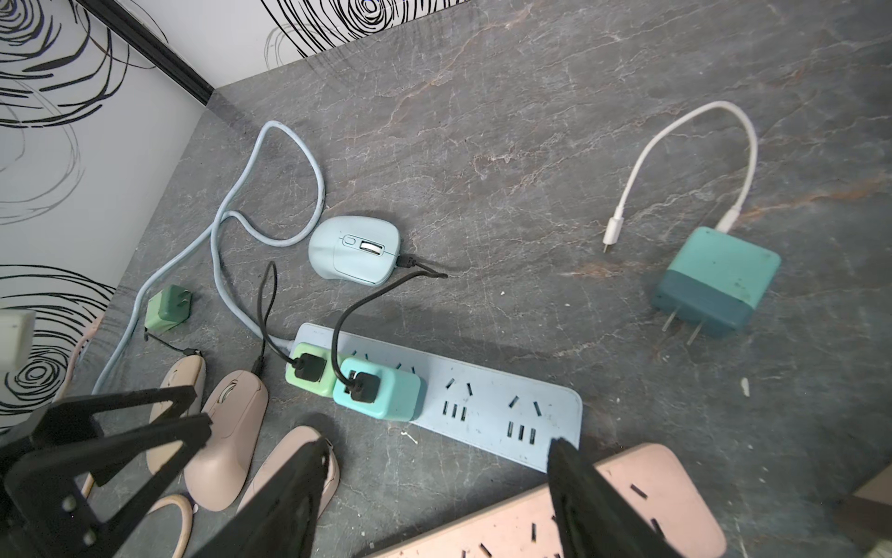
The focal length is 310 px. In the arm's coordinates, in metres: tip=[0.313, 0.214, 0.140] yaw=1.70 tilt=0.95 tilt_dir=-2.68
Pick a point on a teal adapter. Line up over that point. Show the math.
Teal adapter: pixel (720, 274)
Going straight down, the gripper lands at: (512, 441)
Gap right in the picture ≈ 0.119 m
Gap up in the picture ≈ 0.078 m
Picture right, in the arm's axes = (cos(yaw), sin(yaw)) = (cos(1.70), sin(1.70)) = (-0.129, 0.992)
Picture up, in the arm's axes = (-sin(yaw), cos(yaw)) = (-0.992, -0.129)
Move = gap right · picture right + gap up · picture up = 0.119 · (-0.129, 0.992) + 0.078 · (-0.992, -0.129) = (-0.093, 0.108) m
Goal = tip + move = (0.313, 0.214) + (-0.093, 0.108) = (0.220, 0.322) m
Length of the move = √((-0.093)² + 0.108²) = 0.143 m
Already lined up (within 0.02 m)? 0.143 ≥ 0.02, so no
